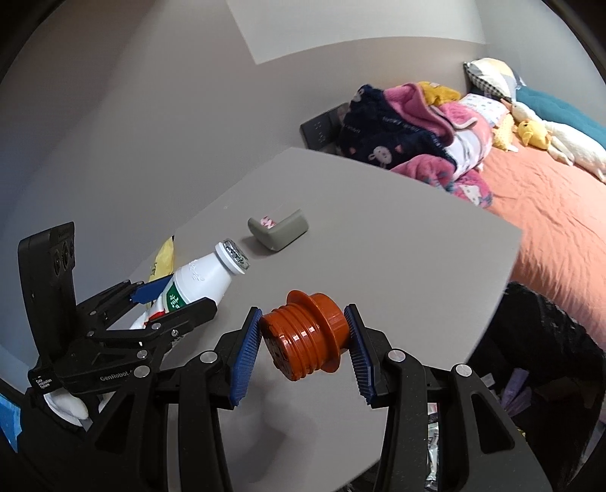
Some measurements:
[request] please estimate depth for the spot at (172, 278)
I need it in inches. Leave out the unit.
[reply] 6.5
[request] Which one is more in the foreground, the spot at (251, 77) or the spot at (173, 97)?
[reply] spot at (173, 97)
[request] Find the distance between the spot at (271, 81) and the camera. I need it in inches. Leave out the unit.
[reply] 15.5
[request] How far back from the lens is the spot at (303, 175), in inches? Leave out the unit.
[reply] 16.0
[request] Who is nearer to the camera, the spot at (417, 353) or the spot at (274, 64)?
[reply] spot at (417, 353)
